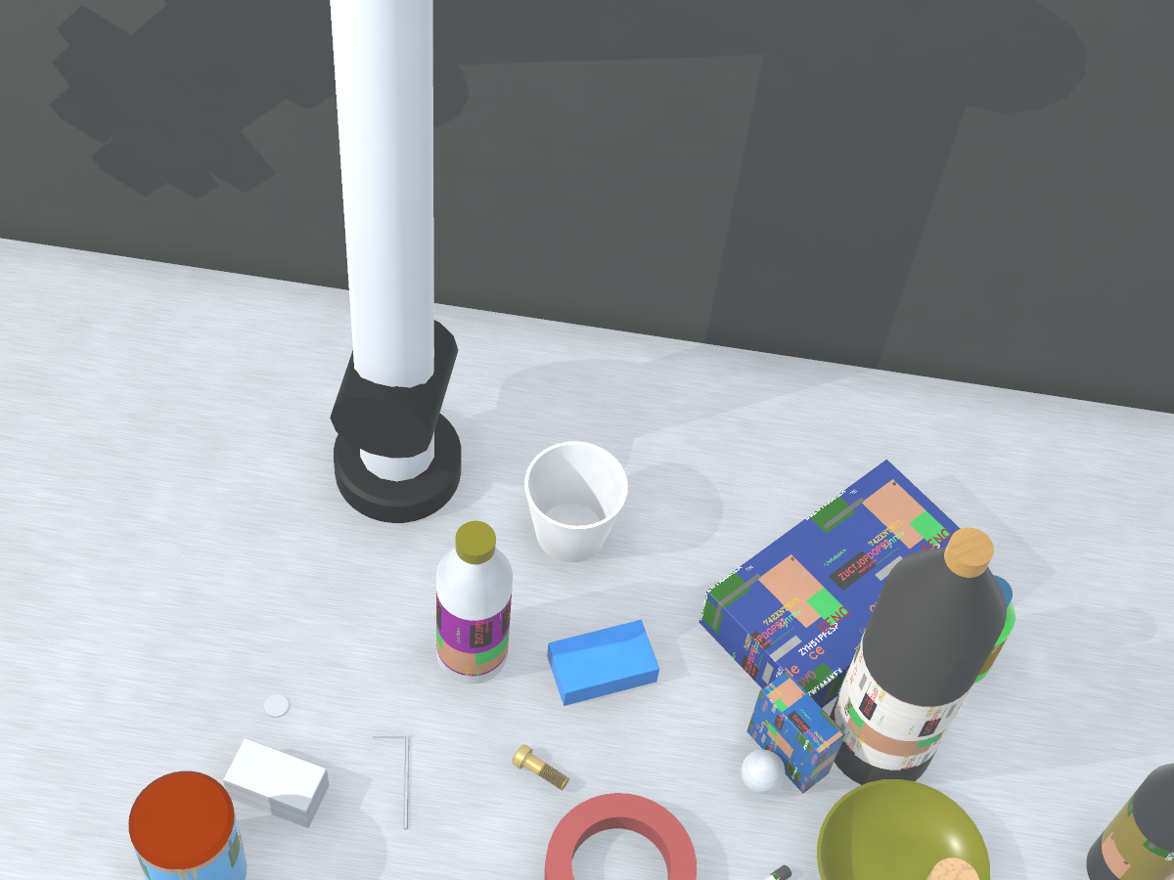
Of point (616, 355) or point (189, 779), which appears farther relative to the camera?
point (616, 355)

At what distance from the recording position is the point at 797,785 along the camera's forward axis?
145.3cm

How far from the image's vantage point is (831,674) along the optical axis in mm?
1452

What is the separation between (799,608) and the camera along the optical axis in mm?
1483

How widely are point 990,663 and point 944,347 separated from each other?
30.9 cm

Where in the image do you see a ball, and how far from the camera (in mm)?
[763, 771], 1427 mm

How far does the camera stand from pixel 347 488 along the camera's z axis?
1.549 meters

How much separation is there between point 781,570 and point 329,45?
1.831 ft

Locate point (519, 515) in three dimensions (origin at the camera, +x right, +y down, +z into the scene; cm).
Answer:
(-5.8, 6.6, 158.0)

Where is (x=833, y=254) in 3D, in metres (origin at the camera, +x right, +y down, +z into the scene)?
(0.211, -0.159, 1.569)

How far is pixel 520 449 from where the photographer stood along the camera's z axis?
1618 millimetres

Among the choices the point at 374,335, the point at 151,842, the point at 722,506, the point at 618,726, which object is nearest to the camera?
the point at 151,842

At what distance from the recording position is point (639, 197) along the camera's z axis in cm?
154.2

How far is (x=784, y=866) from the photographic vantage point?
4.624 ft

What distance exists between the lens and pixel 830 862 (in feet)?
4.620

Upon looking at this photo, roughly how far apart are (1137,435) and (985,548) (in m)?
0.509

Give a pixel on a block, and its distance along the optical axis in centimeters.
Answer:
(276, 782), 139.3 centimeters

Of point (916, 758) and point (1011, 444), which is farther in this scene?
point (1011, 444)

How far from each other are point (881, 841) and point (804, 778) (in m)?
0.077
